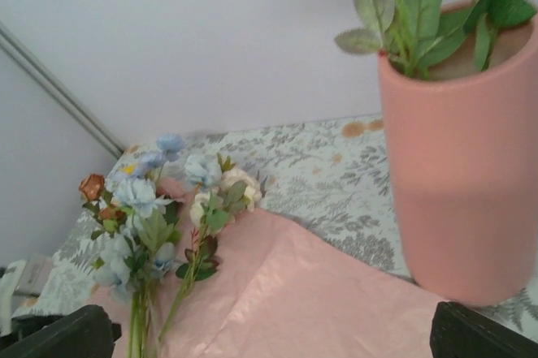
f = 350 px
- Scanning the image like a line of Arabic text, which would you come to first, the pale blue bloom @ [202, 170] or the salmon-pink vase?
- the salmon-pink vase
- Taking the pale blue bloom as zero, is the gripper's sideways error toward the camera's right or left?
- right
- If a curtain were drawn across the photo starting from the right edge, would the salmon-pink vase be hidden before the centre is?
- yes
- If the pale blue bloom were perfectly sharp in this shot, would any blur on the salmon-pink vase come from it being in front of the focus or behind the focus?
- in front of the focus
